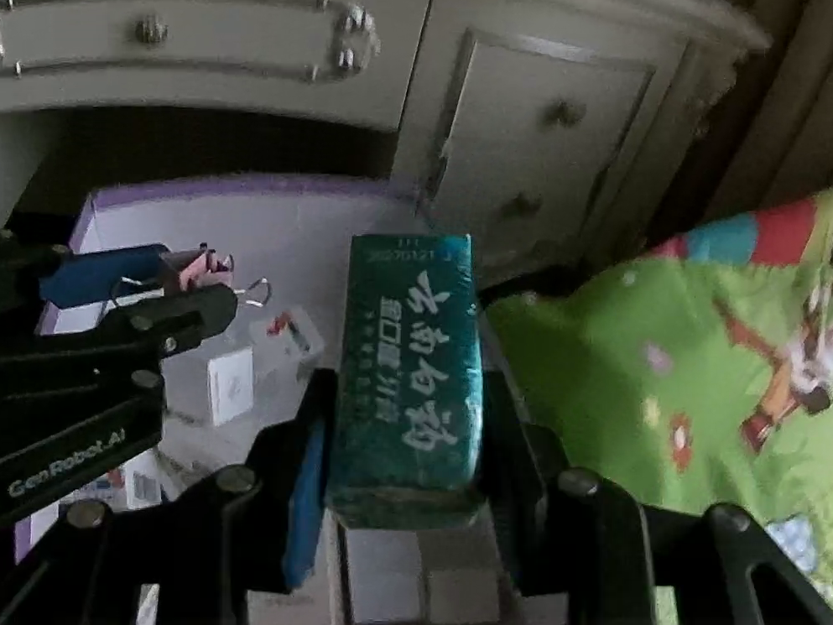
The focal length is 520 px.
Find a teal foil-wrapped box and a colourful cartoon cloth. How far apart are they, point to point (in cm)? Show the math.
Teal foil-wrapped box: at (408, 390), depth: about 10.0 cm
Colourful cartoon cloth: at (823, 398), depth: about 30.7 cm
Offset across the image: about 34.9 cm
Depth offset = 30.7 - 10.0 = 20.7 cm
Total distance = sqrt(offset across the image^2 + depth offset^2) = sqrt(34.9^2 + 20.7^2) = 40.6 cm
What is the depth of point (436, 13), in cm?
37.5
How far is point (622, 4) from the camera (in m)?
0.372
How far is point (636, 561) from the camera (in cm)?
5.6
